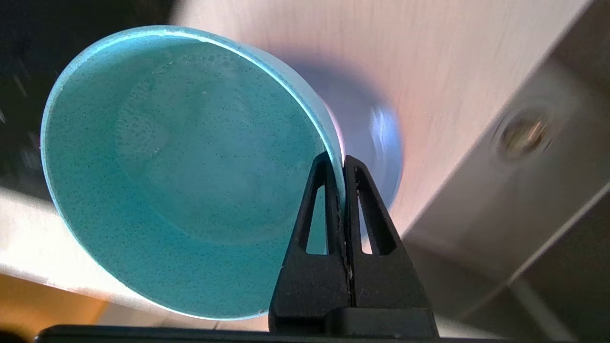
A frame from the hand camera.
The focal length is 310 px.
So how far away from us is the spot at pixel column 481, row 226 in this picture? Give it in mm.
642 mm.
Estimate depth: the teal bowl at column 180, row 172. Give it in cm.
18.9 cm.
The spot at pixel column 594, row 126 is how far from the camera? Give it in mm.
567 mm.
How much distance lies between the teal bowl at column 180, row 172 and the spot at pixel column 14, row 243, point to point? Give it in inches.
9.5 in.
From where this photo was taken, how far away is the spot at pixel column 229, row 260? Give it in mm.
191 mm.
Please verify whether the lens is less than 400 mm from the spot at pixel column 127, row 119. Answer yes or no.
Yes.
